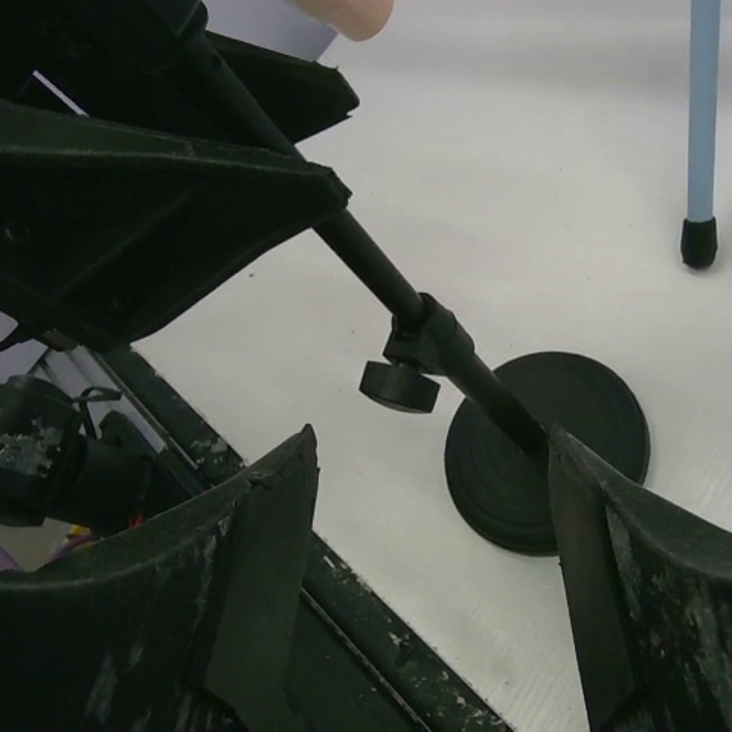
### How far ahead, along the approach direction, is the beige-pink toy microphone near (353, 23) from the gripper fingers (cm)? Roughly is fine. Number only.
14

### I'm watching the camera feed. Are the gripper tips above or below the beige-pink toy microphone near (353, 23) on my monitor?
below

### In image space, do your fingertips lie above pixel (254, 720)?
yes

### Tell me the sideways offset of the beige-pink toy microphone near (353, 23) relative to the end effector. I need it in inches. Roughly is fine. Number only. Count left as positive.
+1

